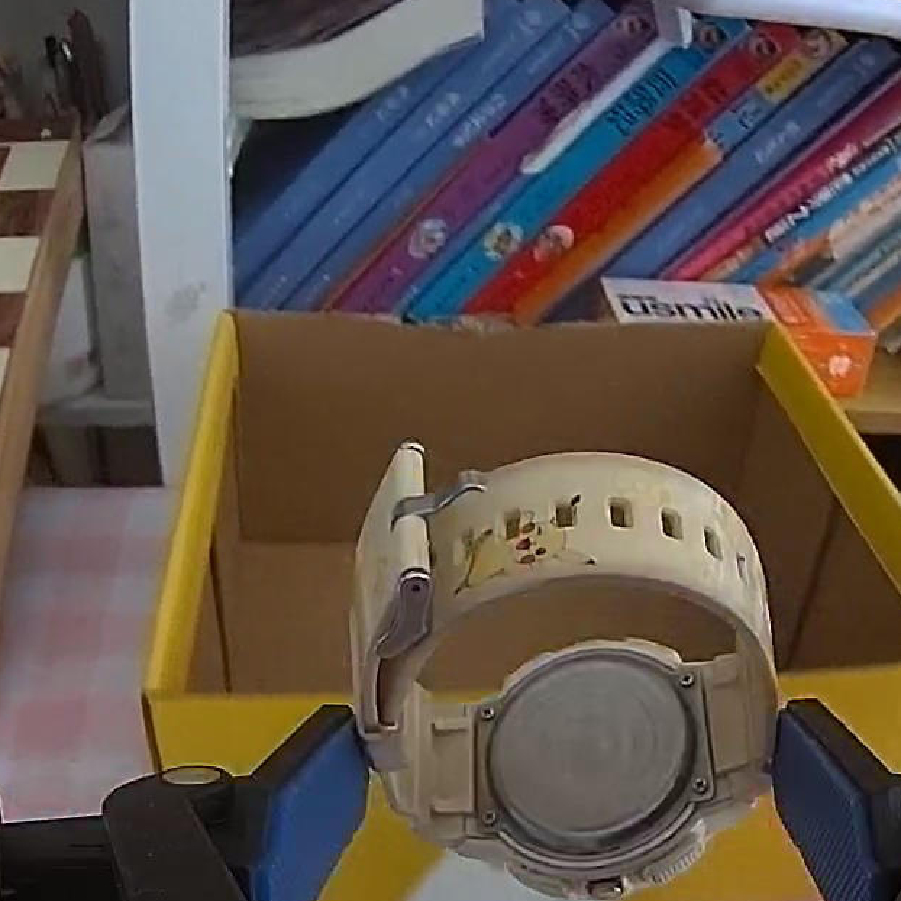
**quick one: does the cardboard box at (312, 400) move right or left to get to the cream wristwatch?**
Right

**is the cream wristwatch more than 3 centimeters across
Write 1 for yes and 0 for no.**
1

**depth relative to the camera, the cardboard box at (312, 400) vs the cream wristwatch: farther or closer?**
Farther

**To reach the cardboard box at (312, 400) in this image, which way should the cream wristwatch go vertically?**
Up

